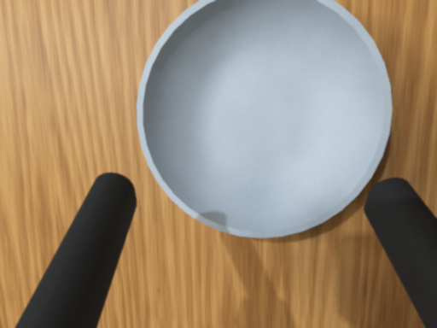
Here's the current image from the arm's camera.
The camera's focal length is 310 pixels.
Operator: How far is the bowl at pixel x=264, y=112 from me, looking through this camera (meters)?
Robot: About 0.156 meters
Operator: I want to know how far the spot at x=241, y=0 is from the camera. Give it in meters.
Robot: About 0.132 meters
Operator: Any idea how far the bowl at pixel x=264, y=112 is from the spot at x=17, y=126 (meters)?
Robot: About 0.147 meters
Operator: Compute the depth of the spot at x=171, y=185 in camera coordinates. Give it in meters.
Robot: About 0.149 meters
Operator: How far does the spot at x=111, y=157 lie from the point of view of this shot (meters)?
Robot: About 0.178 meters
